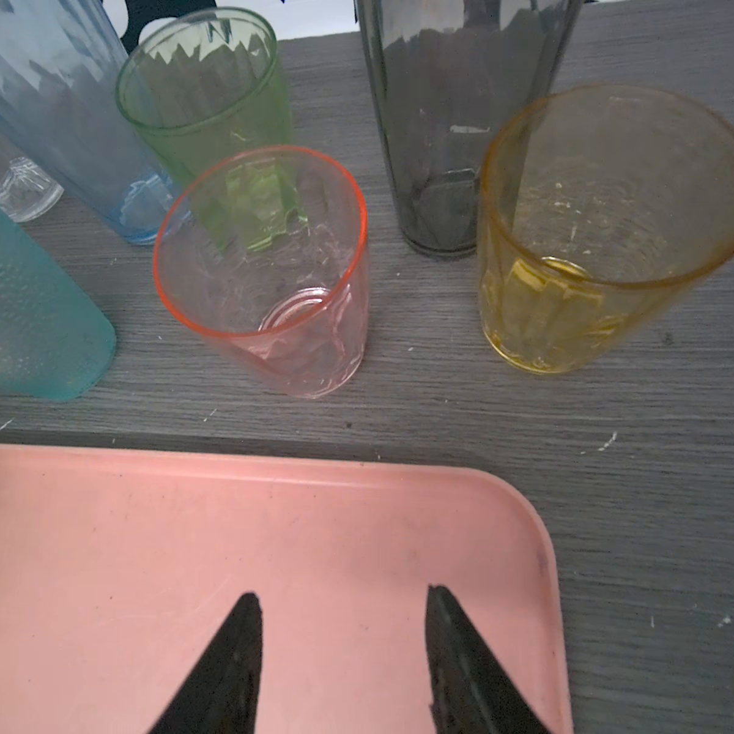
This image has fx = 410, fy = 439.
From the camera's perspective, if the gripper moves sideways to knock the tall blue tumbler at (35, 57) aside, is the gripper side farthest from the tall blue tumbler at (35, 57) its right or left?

Right.

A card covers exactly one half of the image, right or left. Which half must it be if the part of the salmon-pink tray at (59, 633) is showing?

Right.

